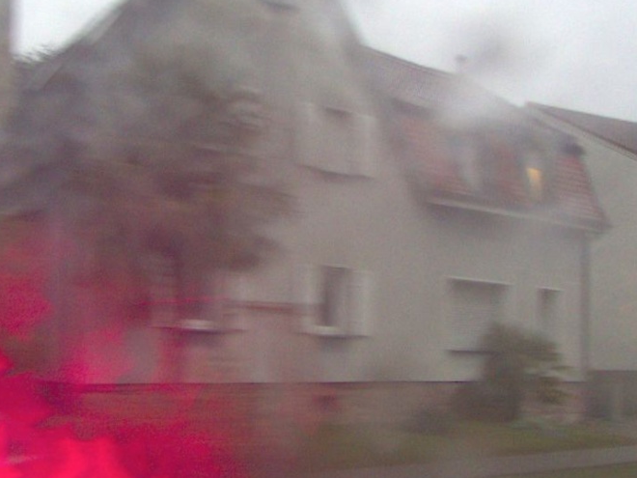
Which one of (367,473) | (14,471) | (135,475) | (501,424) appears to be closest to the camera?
(14,471)

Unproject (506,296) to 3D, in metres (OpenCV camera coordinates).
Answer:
(4.04, 1.27, 22.03)

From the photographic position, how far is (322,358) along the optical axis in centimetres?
1775

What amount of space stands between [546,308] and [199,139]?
42.2 feet

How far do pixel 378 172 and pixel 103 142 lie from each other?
7176 mm

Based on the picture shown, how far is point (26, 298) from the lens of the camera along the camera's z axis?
41.0 ft

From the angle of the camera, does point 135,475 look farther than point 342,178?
No

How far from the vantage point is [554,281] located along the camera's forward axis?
23.5 m

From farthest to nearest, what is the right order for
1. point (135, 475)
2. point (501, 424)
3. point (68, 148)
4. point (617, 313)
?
1. point (617, 313)
2. point (501, 424)
3. point (68, 148)
4. point (135, 475)

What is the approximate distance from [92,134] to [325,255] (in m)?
5.39

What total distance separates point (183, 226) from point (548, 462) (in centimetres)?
557

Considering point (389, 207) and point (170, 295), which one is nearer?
point (170, 295)

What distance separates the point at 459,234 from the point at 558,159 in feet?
15.5

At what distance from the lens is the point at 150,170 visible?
41.6ft

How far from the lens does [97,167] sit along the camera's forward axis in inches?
530

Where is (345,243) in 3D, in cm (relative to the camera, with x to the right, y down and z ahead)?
(44, 10, 1829)

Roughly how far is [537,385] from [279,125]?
44.4ft

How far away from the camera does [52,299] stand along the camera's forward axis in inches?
580

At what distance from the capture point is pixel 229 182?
12.5 metres

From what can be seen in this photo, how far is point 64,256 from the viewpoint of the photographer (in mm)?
14523

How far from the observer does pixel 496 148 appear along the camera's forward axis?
22.6 meters

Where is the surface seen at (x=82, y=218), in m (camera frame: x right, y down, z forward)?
(-3.39, -0.30, 13.47)

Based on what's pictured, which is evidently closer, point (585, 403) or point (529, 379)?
point (529, 379)
